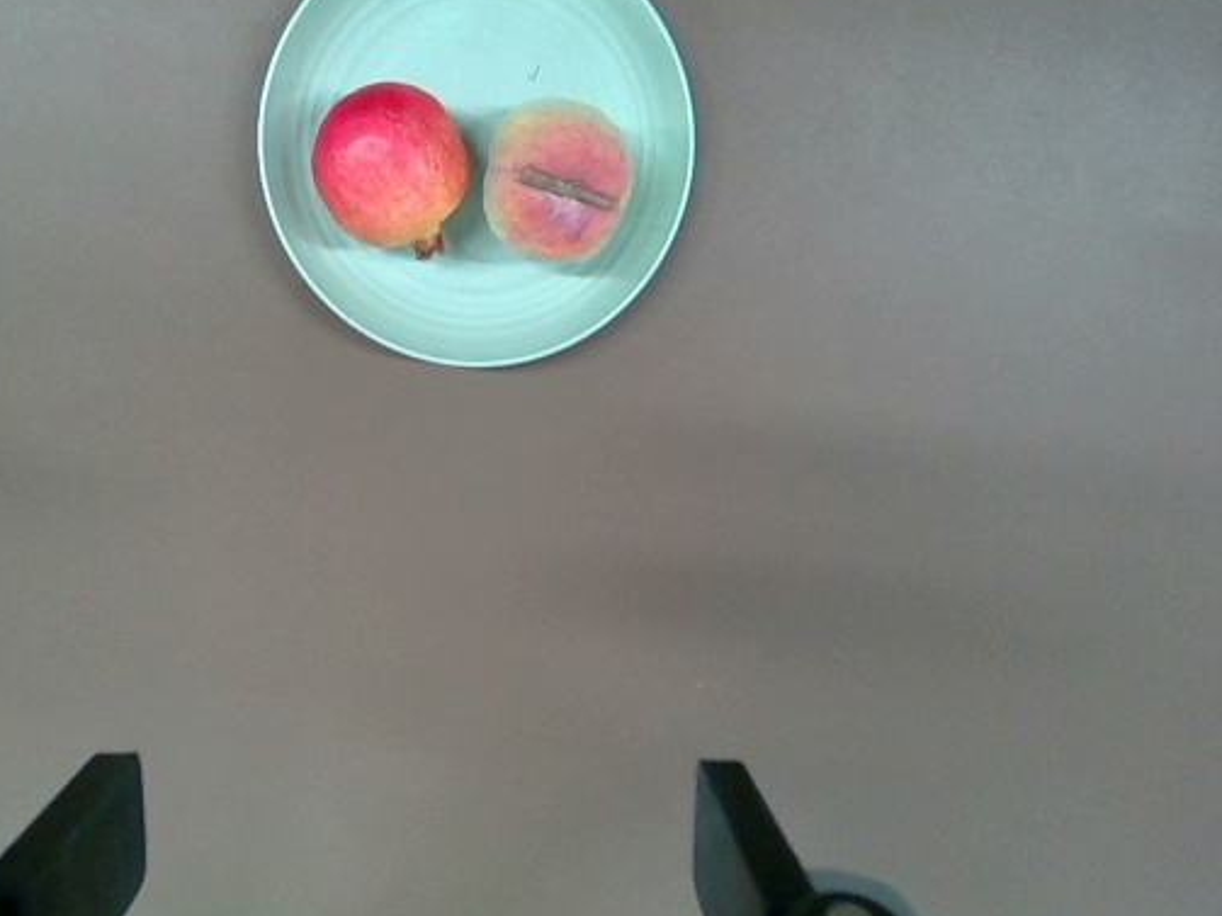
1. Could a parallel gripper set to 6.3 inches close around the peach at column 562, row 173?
yes
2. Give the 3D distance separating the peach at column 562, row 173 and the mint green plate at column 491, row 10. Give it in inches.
4.2 inches
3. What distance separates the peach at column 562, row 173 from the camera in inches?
17.8 inches
